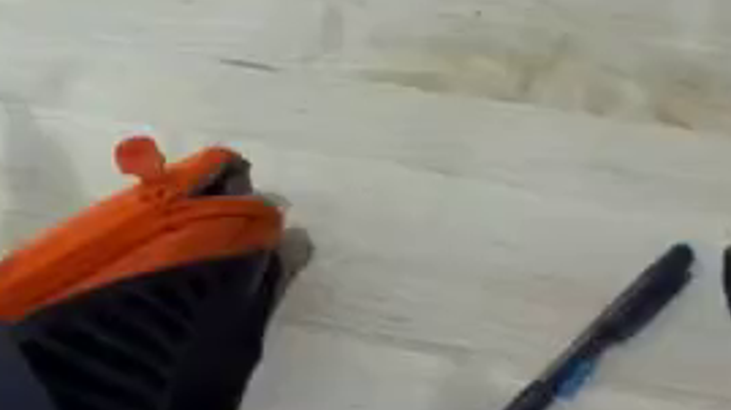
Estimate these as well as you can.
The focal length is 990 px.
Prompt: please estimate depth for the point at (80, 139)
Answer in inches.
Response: Roughly 21.3 in

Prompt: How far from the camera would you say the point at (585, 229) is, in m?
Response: Roughly 0.467 m

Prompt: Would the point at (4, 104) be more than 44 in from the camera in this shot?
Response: No

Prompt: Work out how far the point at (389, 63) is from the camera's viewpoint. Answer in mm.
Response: Roughly 527 mm

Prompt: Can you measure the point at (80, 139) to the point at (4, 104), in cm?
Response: Roughly 5.2 cm

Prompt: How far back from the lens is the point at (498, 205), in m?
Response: Roughly 0.481 m

